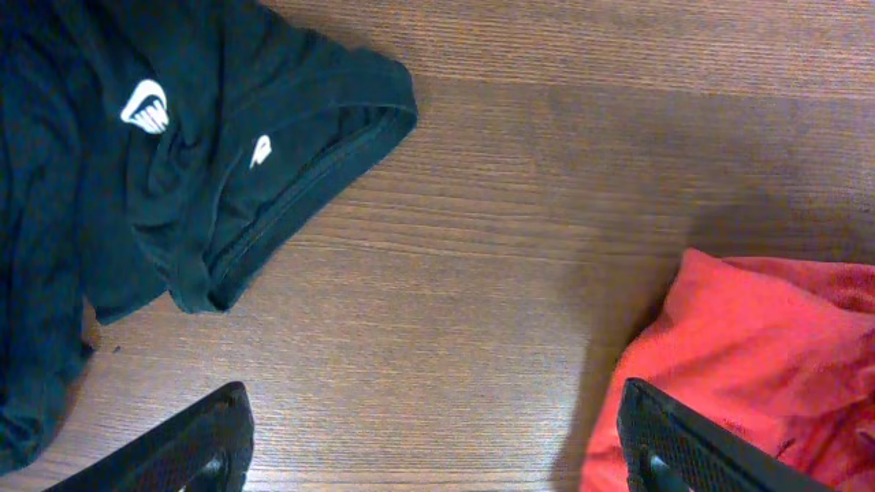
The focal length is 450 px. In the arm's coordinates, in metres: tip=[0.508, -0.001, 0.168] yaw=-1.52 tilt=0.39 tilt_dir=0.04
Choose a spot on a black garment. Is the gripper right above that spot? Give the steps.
Black garment: at (196, 122)
Going straight down, the gripper lands at: (435, 283)
Error right in the image ≈ -0.127 m
Error up in the image ≈ 0.089 m
Image right, in the arm's axes = (cos(yaw), sin(yaw)) = (cos(-1.52), sin(-1.52)) = (0.051, -0.999)
Image up, in the arm's axes = (-sin(yaw), cos(yaw)) = (0.999, 0.051)
Move = error right · image right + error up · image up = -0.127 · (0.051, -0.999) + 0.089 · (0.999, 0.051) = (0.082, 0.131) m
Goal = tip + move = (0.508, -0.001) + (0.082, 0.131) = (0.590, 0.130) m
Distance to move = √(0.082² + 0.131²) = 0.155 m
Lined up (within 0.02 m)? 0.155 ≥ 0.02, so no
